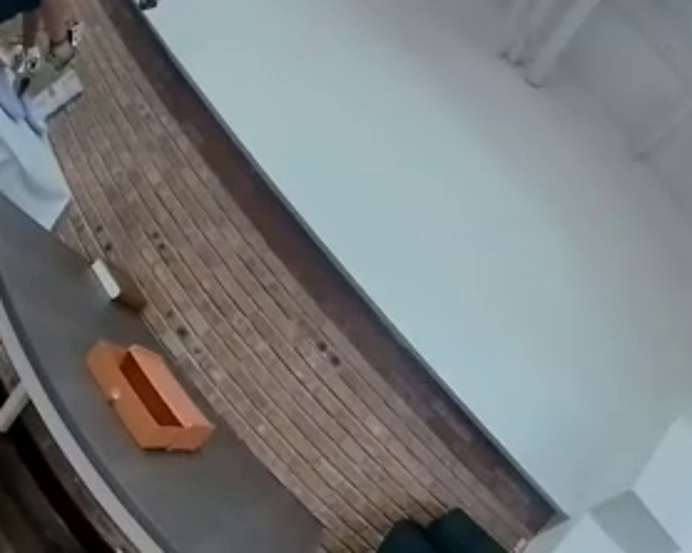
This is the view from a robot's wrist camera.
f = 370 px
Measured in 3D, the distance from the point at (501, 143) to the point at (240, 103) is 106 centimetres.
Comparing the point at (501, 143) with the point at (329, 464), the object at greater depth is the point at (501, 143).
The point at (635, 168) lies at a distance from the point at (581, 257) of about 72 centimetres.
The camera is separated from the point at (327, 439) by 127 centimetres.
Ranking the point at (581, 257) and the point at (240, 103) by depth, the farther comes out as the point at (240, 103).
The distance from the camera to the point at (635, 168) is 160 centimetres.
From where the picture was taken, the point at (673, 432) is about 90 centimetres away.
